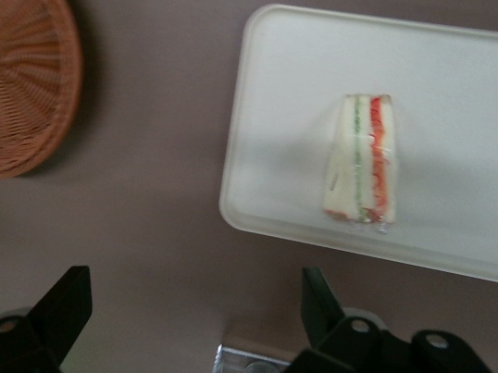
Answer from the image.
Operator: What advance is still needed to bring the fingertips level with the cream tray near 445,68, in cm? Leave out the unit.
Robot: 22.8
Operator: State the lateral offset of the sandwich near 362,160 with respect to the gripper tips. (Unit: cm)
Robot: 17.0 to the right
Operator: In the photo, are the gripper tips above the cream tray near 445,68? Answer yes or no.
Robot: No
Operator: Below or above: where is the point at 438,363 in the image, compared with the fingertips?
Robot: Below
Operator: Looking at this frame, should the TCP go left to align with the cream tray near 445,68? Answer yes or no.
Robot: No
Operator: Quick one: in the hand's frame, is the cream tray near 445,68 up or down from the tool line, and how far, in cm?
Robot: 10.7 up
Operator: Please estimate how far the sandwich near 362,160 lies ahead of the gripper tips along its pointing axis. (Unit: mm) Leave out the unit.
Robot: 249
